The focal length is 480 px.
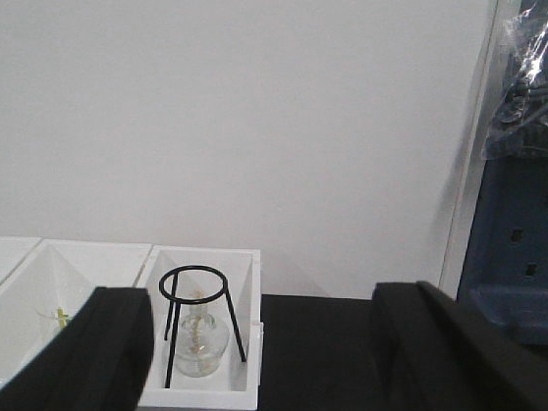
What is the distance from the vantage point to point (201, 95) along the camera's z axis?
0.681 m

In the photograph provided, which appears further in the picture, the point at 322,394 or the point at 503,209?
the point at 503,209

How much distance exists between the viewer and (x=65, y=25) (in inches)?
25.33

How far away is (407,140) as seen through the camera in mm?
709

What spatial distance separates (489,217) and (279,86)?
0.361m

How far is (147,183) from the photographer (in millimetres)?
731

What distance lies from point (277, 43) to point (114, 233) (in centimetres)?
38.5

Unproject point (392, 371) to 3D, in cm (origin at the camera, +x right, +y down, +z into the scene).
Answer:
(2.3, 3.3, 9.9)

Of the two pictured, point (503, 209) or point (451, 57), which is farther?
point (503, 209)

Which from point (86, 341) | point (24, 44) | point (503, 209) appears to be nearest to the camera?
point (86, 341)

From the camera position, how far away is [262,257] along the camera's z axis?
780mm

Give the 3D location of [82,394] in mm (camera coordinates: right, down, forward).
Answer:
(-30, 29, 76)

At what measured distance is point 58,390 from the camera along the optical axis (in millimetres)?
76

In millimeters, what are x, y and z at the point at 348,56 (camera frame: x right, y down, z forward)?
(101, -205, 663)

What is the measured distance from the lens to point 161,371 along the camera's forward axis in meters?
0.580

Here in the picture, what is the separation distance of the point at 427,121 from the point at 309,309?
1.109ft

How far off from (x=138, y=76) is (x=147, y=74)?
1.3 centimetres

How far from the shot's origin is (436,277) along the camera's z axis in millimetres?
794

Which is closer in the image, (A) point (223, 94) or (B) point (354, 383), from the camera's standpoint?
(B) point (354, 383)

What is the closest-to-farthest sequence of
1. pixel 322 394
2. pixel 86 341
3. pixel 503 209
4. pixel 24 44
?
1. pixel 86 341
2. pixel 322 394
3. pixel 24 44
4. pixel 503 209

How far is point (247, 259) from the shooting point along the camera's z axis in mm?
702

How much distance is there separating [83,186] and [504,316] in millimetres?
641

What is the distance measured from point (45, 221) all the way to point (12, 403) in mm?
751
